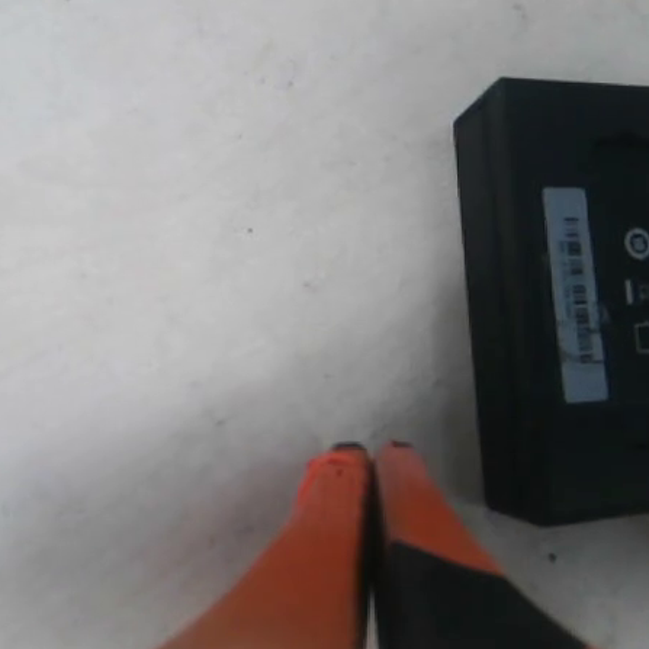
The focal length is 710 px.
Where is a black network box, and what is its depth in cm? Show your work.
Position in the image: (623, 401)
Opposite edges: (594, 84), (635, 512)
Apparent size = √((635 − 594)² + (512 − 84)²) = 430 px
True size ≈ 8.0 cm
Depth = focal length × true size / apparent size = 710 × 8.0 / 430 = 13.2 cm
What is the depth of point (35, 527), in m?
0.124
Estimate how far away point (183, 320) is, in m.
0.135
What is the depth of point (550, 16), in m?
0.166
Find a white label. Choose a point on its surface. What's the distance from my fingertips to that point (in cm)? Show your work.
Where the fingertips would meet: pixel (375, 495), depth ≈ 12.0 cm
White label: pixel (585, 384), depth ≈ 12.9 cm
Ahead = object depth − fingertip depth = 12.9 − 12.0 = 0.9 cm
Right of the fingertips ≈ 3.8 cm
Down from the fingertips ≈ -1.8 cm
Total distance = √(ahead² + right² + down²) = √(0.9² + 3.8² + (-1.8)²) = 4.3 cm
